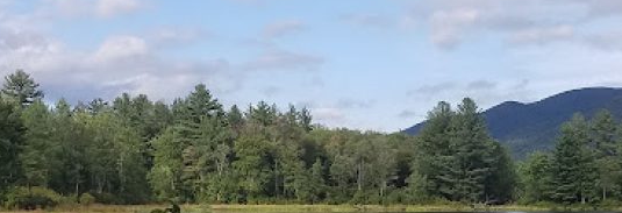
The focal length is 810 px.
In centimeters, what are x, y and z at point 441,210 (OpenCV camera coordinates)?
(1231, 974, 7528)

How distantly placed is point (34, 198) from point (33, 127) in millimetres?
10650

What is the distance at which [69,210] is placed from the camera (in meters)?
56.2

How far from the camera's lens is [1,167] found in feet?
181

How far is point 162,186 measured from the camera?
77.5 metres

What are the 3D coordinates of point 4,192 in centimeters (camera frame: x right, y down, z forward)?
(-1978, 563, 5423)

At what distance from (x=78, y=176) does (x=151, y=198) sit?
10120 mm

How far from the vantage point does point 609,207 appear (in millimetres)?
73947

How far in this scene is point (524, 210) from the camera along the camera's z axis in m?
76.8

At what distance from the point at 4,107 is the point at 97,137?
14507mm

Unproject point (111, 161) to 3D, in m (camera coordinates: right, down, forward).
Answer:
(-17.08, 4.76, 71.37)

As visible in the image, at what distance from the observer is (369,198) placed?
7883cm

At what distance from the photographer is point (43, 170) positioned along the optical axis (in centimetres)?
6118

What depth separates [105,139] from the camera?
7400 centimetres

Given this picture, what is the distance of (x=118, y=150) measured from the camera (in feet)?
246
